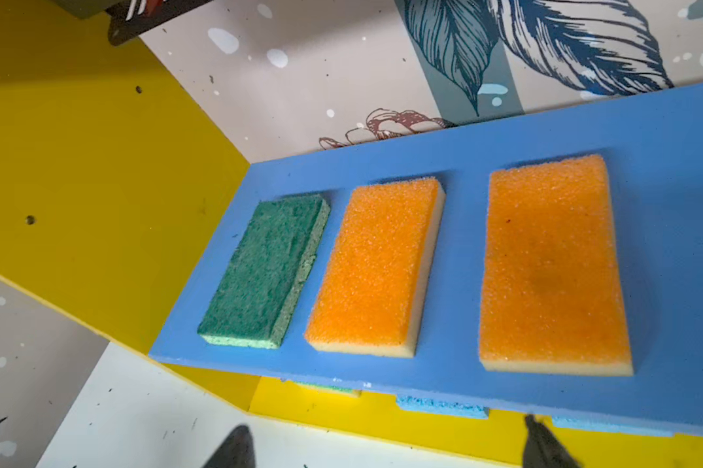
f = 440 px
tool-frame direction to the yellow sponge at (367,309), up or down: down
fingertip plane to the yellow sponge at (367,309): 0.147 metres
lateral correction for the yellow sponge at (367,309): left: 0.011 metres
